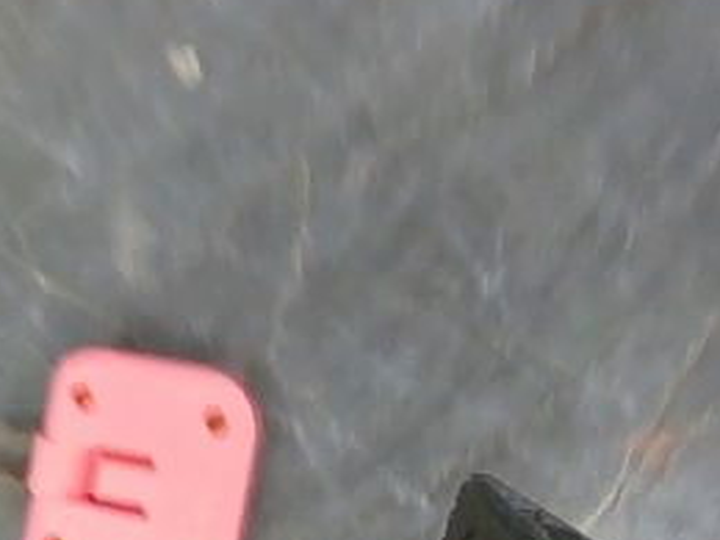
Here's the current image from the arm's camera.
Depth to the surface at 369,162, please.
32.2 centimetres
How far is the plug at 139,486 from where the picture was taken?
29.8 centimetres
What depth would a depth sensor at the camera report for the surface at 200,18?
33.1 centimetres
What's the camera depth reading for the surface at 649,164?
31.7 centimetres
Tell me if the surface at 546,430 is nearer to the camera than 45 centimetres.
Yes
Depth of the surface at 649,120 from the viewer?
31.9 centimetres
